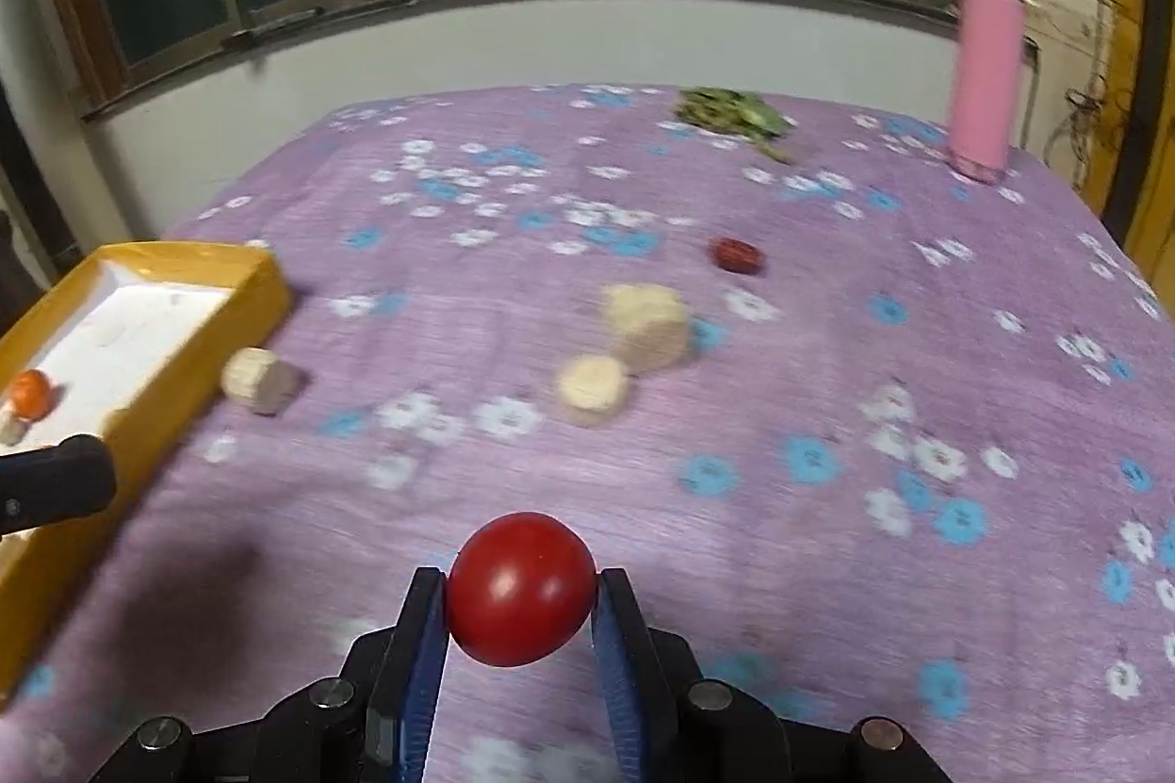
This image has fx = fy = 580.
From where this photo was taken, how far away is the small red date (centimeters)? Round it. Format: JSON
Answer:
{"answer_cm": 29}
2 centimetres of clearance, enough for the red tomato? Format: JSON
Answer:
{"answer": false}
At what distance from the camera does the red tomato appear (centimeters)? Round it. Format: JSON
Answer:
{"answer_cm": 10}
